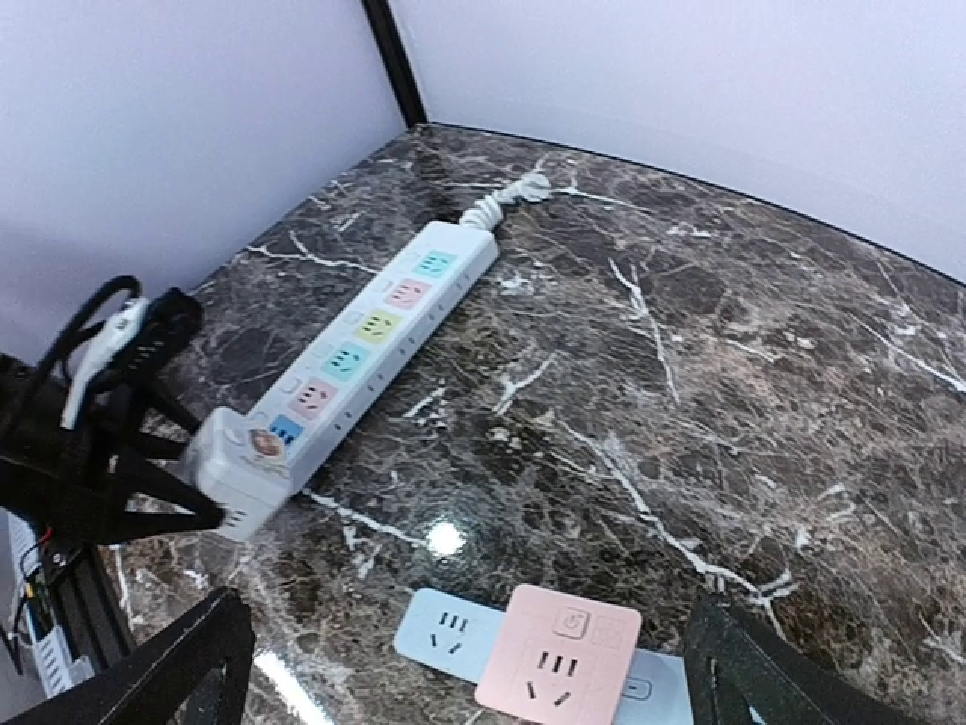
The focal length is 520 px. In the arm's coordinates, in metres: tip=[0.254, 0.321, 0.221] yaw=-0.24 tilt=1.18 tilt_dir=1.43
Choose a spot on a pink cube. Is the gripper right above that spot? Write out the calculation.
Pink cube: pixel (560, 666)
Going straight down, the gripper lands at: (540, 684)
Gap right in the picture ≈ 0.009 m
Gap up in the picture ≈ 0.007 m
Picture right, in the arm's axes = (cos(yaw), sin(yaw)) = (cos(-0.24), sin(-0.24)) = (0.971, -0.238)
Picture up, in the arm's axes = (-sin(yaw), cos(yaw)) = (0.238, 0.971)
Move = gap right × picture right + gap up × picture up = 0.009 × (0.971, -0.238) + 0.007 × (0.238, 0.971) = (0.010, 0.005) m
New position = tip + move = (0.254, 0.321) + (0.010, 0.005) = (0.264, 0.326) m
Length of the move = √(0.010² + 0.005²) = 0.011 m
Lined up (within 0.02 m)? 0.011 < 0.02, so yes
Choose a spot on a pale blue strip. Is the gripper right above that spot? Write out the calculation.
Pale blue strip: pixel (438, 626)
Going straight down, the gripper lands at: (540, 684)
Gap right in the picture ≈ -0.063 m
Gap up in the picture ≈ 0.042 m
Picture right, in the arm's axes = (cos(yaw), sin(yaw)) = (cos(-0.24), sin(-0.24)) = (0.971, -0.238)
Picture up, in the arm's axes = (-sin(yaw), cos(yaw)) = (0.238, 0.971)
Move = gap right × picture right + gap up × picture up = -0.063 × (0.971, -0.238) + 0.042 × (0.238, 0.971) = (-0.051, 0.056) m
New position = tip + move = (0.254, 0.321) + (-0.051, 0.056) = (0.203, 0.377) m
Length of the move = √((-0.051)² + 0.056²) = 0.076 m
Lined up (within 0.02 m)? 0.076 ≥ 0.02, so no
